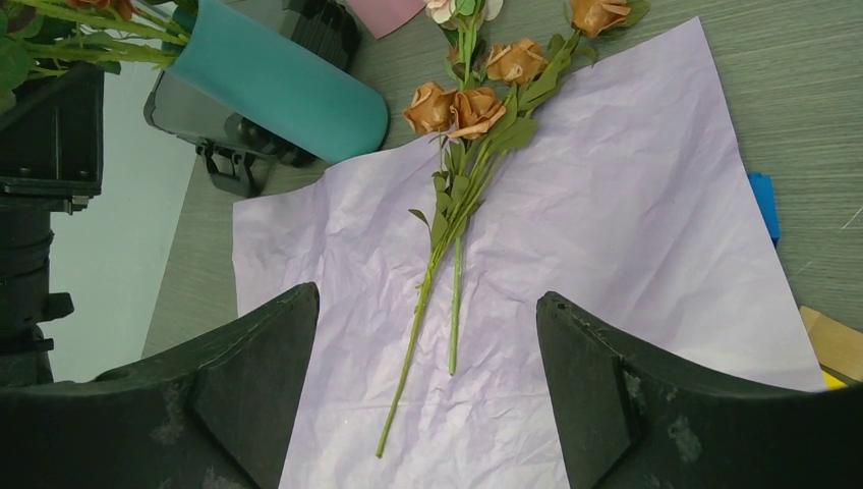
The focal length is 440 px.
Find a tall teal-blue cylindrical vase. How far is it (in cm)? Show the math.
Pixel: (243, 63)
Opposite edges: (191, 35), (381, 143)
Apparent size = √((381 - 191)² + (143 - 35)²) = 219 px
Actual size ≈ 20.5 cm
Depth = focal length · actual size / apparent size = 440 · 20.5 / 219 = 41.2 cm
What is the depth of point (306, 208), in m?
0.55
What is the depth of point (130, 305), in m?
0.79
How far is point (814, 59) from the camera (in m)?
0.29
